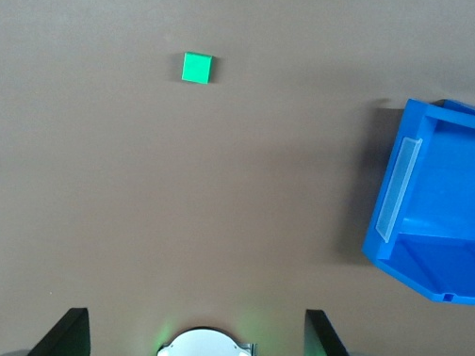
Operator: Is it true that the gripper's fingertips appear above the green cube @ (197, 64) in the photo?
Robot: no
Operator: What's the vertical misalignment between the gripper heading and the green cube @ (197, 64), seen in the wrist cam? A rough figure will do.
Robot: up 205 mm
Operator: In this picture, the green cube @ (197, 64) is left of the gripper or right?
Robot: left
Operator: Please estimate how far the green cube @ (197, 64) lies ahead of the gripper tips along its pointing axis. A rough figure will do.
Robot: ~330 mm
